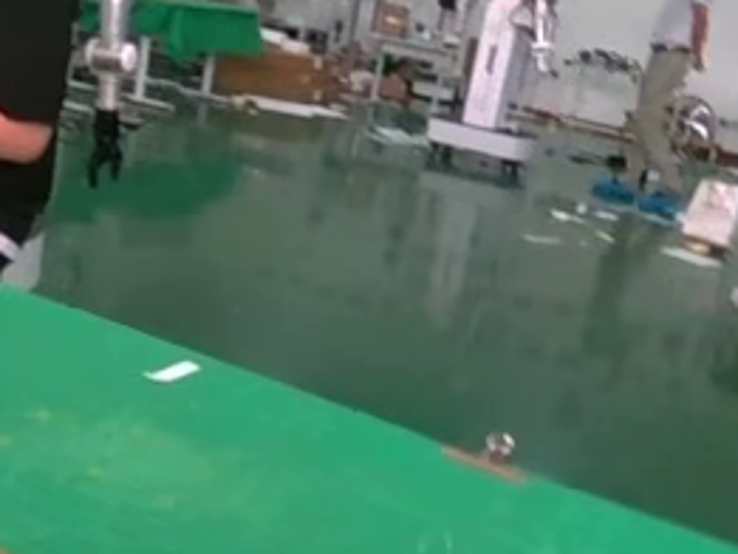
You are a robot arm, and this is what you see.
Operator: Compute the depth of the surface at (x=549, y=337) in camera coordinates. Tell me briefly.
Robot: The z-distance from the camera to the surface at (x=549, y=337) is 3.442 meters.
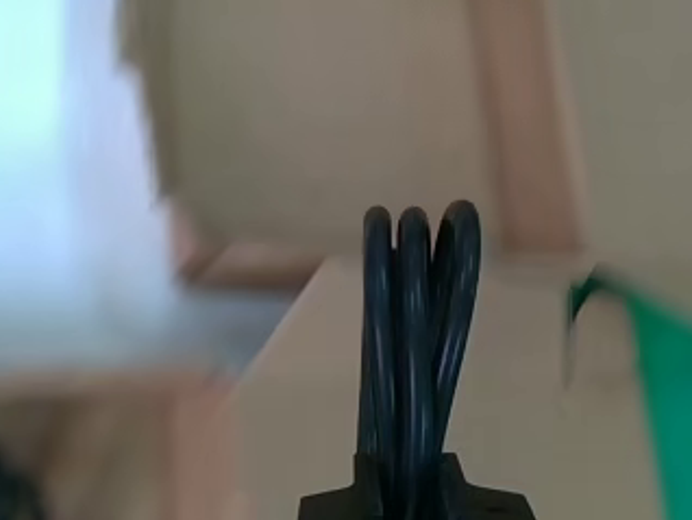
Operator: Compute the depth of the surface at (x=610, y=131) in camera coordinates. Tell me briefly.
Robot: The z-distance from the camera to the surface at (x=610, y=131) is 0.423 meters.
